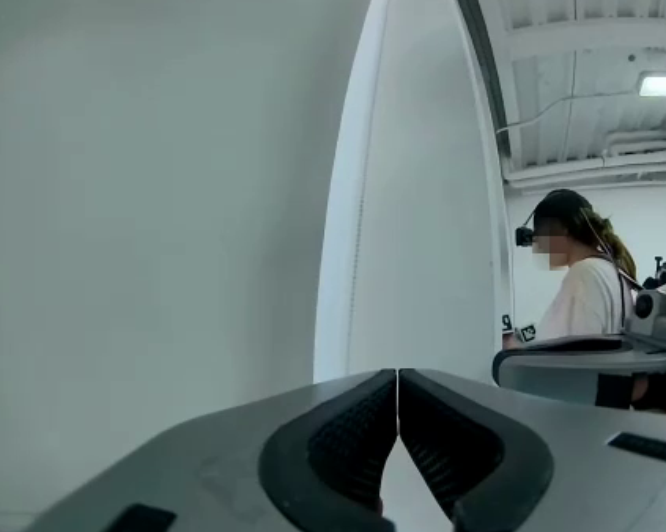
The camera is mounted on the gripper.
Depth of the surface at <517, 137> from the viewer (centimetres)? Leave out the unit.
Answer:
132.1
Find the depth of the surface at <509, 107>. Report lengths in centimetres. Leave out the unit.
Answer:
109.8
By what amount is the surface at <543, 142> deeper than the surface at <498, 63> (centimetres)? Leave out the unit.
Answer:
57.8
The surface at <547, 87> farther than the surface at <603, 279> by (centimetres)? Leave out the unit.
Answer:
65.9
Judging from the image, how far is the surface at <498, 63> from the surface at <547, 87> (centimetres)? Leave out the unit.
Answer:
56.3
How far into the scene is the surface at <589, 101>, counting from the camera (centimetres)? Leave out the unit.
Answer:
84.4
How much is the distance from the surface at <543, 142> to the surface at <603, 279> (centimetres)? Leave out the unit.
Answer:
207.6
